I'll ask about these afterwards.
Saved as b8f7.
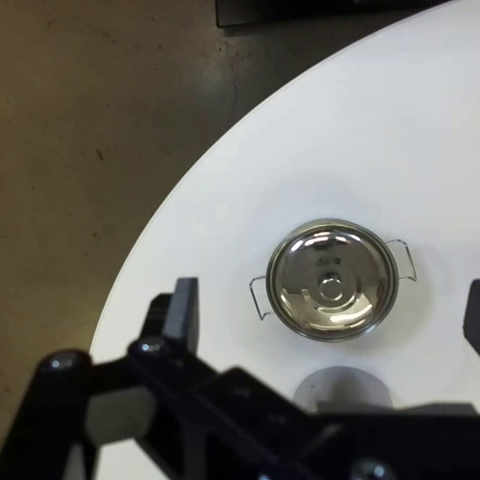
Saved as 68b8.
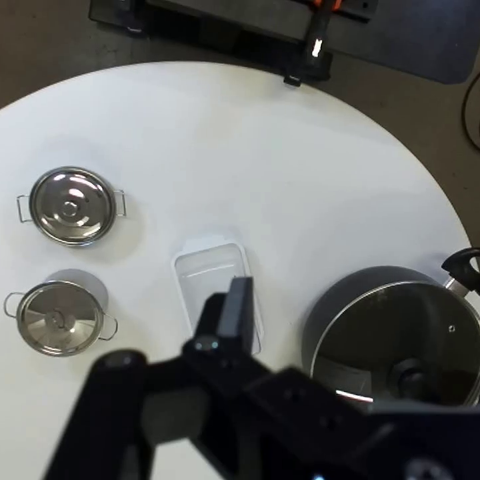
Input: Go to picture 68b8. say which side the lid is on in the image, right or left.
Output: left
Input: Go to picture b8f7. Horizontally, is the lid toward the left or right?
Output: right
